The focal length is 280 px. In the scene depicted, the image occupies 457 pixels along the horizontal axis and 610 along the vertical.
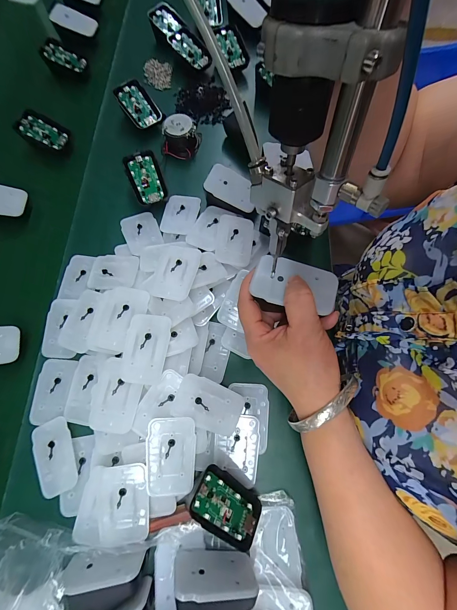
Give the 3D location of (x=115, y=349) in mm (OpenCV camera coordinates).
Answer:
(-120, 47, 291)

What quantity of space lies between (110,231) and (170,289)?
5.80 inches

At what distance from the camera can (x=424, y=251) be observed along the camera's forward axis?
206mm

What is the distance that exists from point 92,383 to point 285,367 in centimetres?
21.7

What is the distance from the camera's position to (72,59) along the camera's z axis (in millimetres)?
469

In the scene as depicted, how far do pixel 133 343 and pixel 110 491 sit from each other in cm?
13.6

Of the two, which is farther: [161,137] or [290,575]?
[161,137]

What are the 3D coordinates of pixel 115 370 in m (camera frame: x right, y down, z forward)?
(-0.118, 0.068, 0.286)

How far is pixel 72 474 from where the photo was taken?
0.910ft

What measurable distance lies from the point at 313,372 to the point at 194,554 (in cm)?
20.7

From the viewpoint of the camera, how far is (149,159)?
37.4 centimetres

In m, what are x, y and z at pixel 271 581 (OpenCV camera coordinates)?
(0.039, 0.249, 0.248)

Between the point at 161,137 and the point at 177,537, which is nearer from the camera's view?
the point at 177,537

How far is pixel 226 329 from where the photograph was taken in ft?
1.06

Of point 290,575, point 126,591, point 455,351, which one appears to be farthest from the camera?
point 290,575

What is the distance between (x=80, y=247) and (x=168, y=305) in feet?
0.54

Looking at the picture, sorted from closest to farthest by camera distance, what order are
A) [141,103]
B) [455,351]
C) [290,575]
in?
[455,351] < [290,575] < [141,103]

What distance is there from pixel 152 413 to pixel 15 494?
0.17 metres

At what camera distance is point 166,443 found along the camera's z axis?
0.26 metres

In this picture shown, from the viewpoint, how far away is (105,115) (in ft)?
1.36

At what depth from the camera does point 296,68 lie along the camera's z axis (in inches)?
4.13

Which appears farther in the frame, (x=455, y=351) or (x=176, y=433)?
(x=176, y=433)

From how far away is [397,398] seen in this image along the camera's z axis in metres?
0.20
